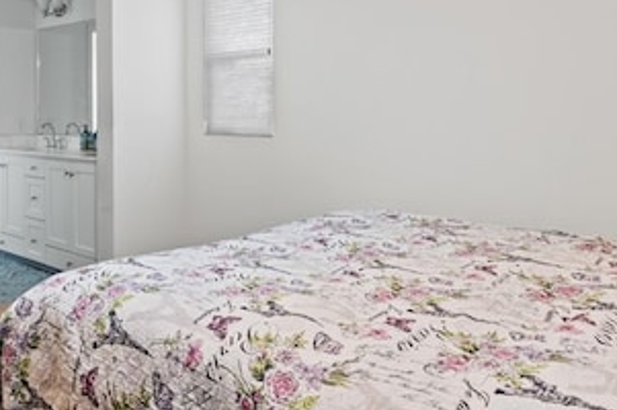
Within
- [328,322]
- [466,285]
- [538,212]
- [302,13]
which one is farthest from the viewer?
[302,13]

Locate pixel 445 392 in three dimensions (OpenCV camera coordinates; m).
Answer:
(0.23, 0.32, 1.18)

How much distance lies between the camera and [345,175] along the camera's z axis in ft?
12.4

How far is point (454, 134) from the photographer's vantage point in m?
3.38

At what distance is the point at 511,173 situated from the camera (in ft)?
10.6

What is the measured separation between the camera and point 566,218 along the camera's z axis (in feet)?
10.3

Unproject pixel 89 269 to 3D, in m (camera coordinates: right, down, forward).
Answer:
(-0.65, 0.19, 1.81)

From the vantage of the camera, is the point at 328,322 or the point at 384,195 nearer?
the point at 328,322

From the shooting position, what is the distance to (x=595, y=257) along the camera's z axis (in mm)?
2352

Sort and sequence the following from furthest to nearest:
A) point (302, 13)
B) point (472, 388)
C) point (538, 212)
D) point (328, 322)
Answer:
point (302, 13) → point (538, 212) → point (328, 322) → point (472, 388)

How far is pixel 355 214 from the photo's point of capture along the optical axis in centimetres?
307

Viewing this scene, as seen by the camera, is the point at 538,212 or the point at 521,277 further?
the point at 538,212

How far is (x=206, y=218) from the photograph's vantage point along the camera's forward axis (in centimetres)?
441

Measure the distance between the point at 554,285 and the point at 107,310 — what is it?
1.23 m

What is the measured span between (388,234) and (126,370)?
54.9 inches

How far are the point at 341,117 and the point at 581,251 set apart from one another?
163 cm

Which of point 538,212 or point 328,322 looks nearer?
point 328,322

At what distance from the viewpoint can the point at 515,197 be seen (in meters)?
3.25

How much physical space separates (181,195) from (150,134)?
0.53 m

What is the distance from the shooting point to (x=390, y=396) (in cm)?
117

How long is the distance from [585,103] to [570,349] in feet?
6.26

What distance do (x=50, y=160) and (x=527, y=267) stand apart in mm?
3655

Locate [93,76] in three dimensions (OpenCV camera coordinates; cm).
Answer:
(-188, -112, 526)
